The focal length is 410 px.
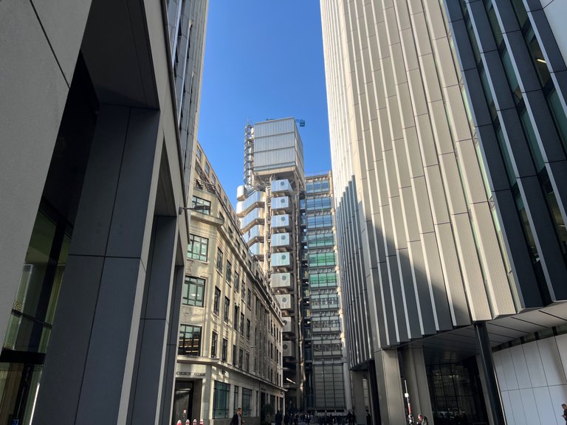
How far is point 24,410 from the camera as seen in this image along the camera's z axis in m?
7.80

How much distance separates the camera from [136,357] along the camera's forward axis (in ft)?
33.0

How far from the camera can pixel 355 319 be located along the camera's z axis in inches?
1412

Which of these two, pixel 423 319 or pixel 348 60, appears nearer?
pixel 423 319

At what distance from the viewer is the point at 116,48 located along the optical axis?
641 centimetres

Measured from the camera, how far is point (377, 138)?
25.3 m

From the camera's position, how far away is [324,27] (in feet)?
188

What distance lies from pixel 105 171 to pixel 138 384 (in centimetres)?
559

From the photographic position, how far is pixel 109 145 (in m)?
7.23

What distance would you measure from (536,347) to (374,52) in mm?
19977

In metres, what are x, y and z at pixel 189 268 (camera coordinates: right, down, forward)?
(-6.89, 4.08, 29.69)

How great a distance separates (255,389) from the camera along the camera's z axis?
44.3 metres

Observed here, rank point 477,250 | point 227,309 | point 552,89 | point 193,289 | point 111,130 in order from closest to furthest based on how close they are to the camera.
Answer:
point 111,130 → point 552,89 → point 477,250 → point 193,289 → point 227,309

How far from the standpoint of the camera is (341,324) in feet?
256

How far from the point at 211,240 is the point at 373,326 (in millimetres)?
13899

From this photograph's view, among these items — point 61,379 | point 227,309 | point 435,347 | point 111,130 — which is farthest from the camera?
point 227,309

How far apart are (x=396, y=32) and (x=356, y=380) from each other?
34.9 metres

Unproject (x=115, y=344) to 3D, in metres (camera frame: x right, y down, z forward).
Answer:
(-2.51, 1.98, 6.05)

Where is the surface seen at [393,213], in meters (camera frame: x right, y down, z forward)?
(6.16, 0.06, 22.62)

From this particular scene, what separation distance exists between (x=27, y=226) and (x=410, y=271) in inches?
790

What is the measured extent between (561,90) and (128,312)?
46.5 feet

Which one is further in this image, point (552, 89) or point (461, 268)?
point (461, 268)

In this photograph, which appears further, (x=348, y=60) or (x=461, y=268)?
(x=348, y=60)
